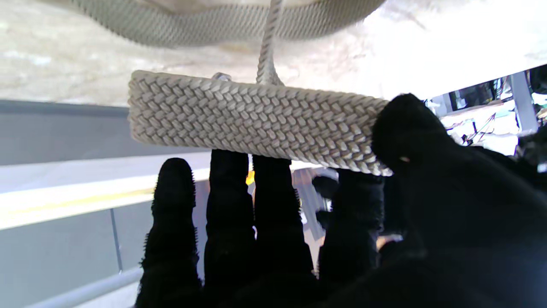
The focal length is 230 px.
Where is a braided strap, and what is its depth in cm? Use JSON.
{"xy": [282, 122], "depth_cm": 9.9}
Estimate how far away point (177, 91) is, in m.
0.097
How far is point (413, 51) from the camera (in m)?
0.360
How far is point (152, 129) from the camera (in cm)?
10.1
